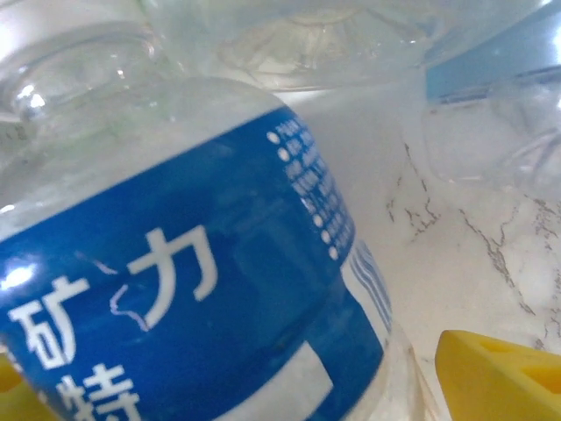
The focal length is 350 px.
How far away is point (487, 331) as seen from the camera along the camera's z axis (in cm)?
11.6

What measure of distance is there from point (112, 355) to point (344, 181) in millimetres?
75

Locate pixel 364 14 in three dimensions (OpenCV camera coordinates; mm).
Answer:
(23, -55, 94)

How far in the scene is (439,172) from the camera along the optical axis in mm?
104

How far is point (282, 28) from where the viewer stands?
3.67 inches

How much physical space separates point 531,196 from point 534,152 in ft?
0.045

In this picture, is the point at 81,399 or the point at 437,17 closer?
the point at 81,399

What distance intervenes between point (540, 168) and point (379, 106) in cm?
5.6

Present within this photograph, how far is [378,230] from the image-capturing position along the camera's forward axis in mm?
106

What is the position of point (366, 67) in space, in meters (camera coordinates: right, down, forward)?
(0.024, -0.041, 0.097)

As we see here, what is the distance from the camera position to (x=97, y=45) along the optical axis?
0.283ft

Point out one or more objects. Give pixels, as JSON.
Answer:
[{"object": "blue wrapper", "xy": [174, 289]}]

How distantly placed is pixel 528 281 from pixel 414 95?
0.241ft

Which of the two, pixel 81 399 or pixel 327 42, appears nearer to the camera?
pixel 81 399

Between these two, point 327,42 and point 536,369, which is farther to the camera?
point 327,42

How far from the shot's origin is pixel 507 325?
0.117 m

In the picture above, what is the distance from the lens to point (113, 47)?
0.088 m

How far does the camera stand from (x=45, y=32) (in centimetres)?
8.3
